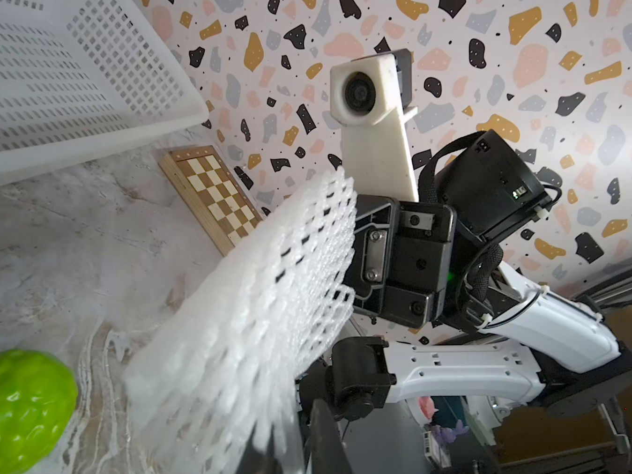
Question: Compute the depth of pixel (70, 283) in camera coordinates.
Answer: I'd estimate 29.2 cm.

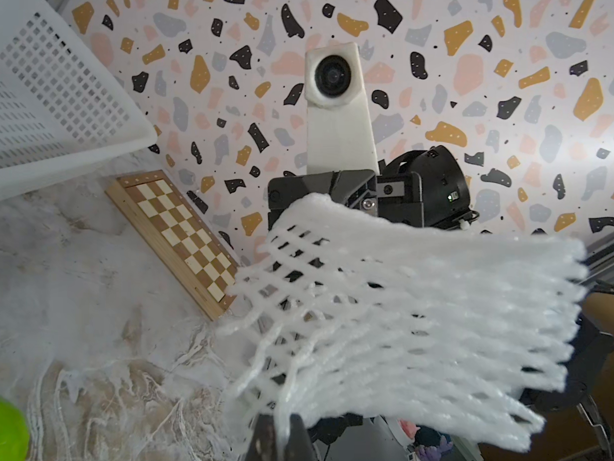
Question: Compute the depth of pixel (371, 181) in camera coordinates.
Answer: I'd estimate 21.5 cm.

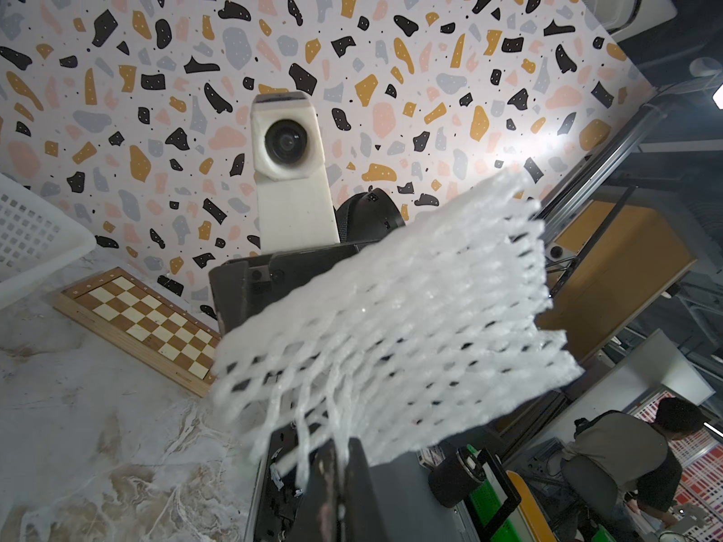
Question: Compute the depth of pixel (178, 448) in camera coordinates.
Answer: I'd estimate 37.9 cm.

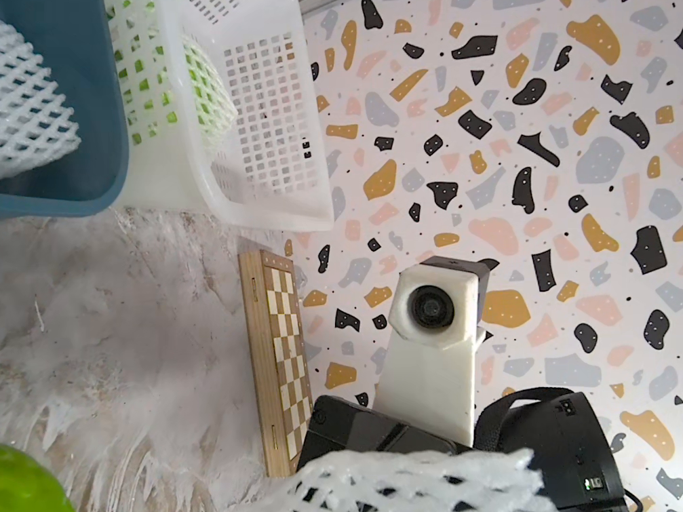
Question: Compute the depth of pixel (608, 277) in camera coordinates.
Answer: I'd estimate 69.8 cm.

